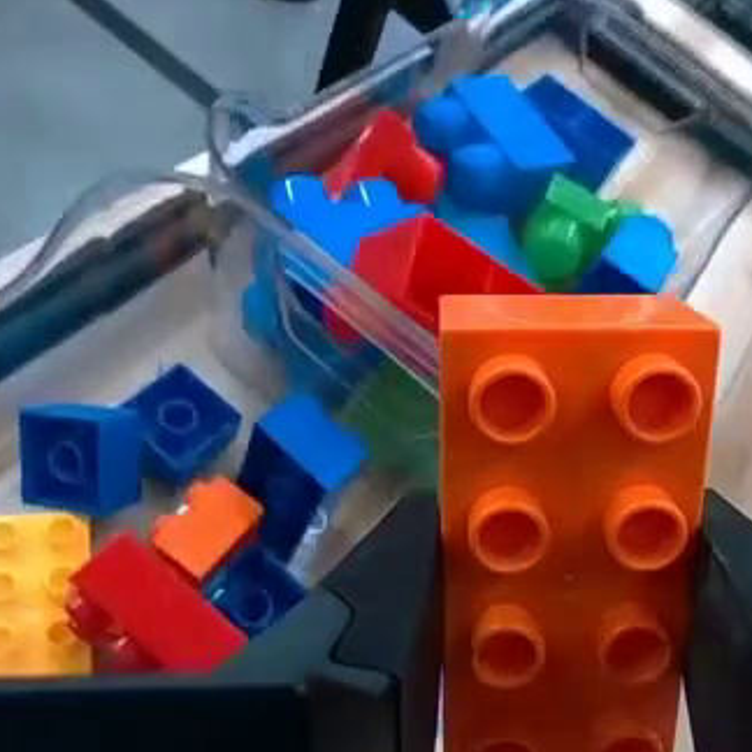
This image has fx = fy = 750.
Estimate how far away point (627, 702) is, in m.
0.094
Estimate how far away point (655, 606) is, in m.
0.090
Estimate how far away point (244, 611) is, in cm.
24.0
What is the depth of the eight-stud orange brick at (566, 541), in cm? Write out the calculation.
Actual span ≈ 3.0 cm
Edge pixels: (442, 541), (697, 541)
Span in the image = 697 - 442 = 255 px
Depth = focal length * actual span / span in the image = 750 * 3.0 / 255 = 8.8 cm
